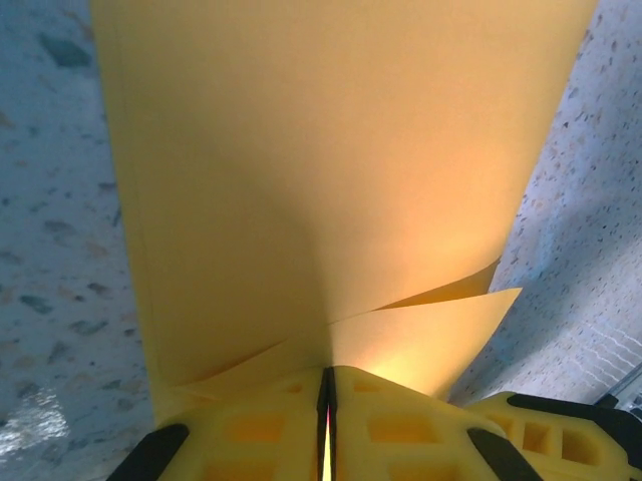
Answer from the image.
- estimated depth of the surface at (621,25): 0.093 m.
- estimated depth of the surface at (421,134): 0.074 m.
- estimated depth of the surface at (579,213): 0.134 m.
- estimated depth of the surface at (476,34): 0.069 m.
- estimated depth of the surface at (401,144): 0.072 m.
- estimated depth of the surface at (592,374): 0.297 m.
